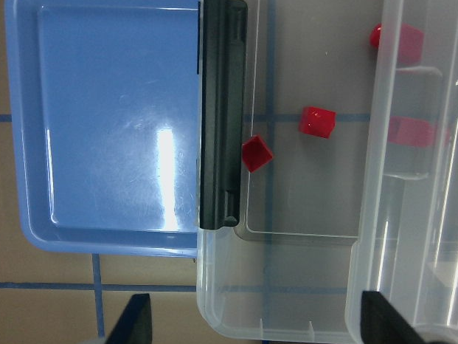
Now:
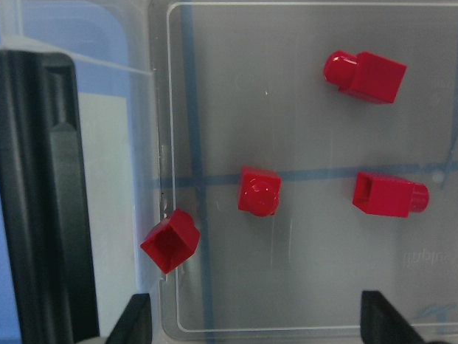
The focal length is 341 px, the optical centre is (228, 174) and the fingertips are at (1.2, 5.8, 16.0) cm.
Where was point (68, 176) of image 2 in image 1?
[235, 79]
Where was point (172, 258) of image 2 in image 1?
[254, 163]
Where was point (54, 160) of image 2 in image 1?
[230, 65]
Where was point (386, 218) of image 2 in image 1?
[408, 147]
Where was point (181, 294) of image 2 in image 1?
[250, 201]
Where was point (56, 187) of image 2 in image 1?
[228, 87]
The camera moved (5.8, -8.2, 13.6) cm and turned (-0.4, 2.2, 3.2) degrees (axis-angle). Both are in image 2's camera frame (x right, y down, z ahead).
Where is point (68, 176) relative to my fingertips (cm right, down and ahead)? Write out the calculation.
Same point in image 1: (235, 79)
Lens distortion: small
Without the rotation = (235, 79) rotated by (0.4, -2.2, -3.2) degrees = (217, 77)
Disparity in x = 217 - 68 = 149 px
Pixels from centre = 217 - 228 = -11 px
Depth = (focal length · move right - pixels from centre · move ahead) / disparity = (341 · 5.8 - (-11) · 13.6) / 149 = (1977.8 - (-149.6)) / 149 = 2127.4 / 149 = 14.3 cm
Right of the camera = (x - centre x) · depth / focal length = (68 - 228) · 14.3 / 341 = -6.7 cm
Down from the camera = (y - centre y) · depth / focal length = (176 - 174) · 14.3 / 341 = 0.1 cm
Offset = (right, down, depth) - fingertips = (-6.7, 0.1, 14.3) - (1.2, 5.8, 16.0) = (-7.9, -5.7, -1.7) cm
Between the fingers? no
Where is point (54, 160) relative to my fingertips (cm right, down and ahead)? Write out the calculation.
Same point in image 1: (230, 65)
Lens distortion: small
Without the rotation = (230, 65) rotated by (0.4, -2.2, -3.2) degrees = (211, 63)
Disparity in x = 211 - 54 = 157 px
Pixels from centre = 211 - 228 = -17 px
Depth = (focal length · move right - pixels from centre · move ahead) / disparity = (341 · 5.8 - (-17) · 13.6) / 157 = (1977.8 - (-231.2)) / 157 = 2209 / 157 = 14.1 cm
Right of the camera = (x - centre x) · depth / focal length = (54 - 228) · 14.1 / 341 = -7.2 cm
Down from the camera = (y - centre y) · depth / focal length = (160 - 174) · 14.1 / 341 = -0.6 cm
Offset = (right, down, depth) - fingertips = (-7.2, -0.6, 14.1) - (1.2, 5.8, 16.0) = (-8.4, -6.4, -1.9) cm
Between the fingers? no
